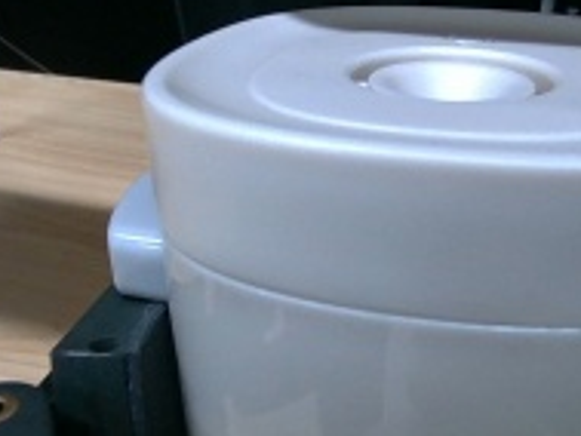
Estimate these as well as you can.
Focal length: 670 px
5 inches — is the point at <308, 262> closer than that to the camera? (Y/N)
Answer:
Y.
1 inch — is the grey-white canister at pixel <453, 241> closer than that to the camera? (Y/N)
Answer:
N.
1 inch — is the point at <511, 391> closer than that to the camera? (Y/N)
Answer:
N.
2 inches — is the point at <102, 357> closer than that to the camera? (Y/N)
Answer:
N.
30 inches — is the point at <96, 136> closer than that to the camera? (Y/N)
Answer:
Y.
7 inches — is the point at <185, 397> closer than that to the camera? (Y/N)
Answer:
Y.
Tell me how far into the scene the point at <238, 155> sits, measured from the camera. (in inches)
Answer:
2.4
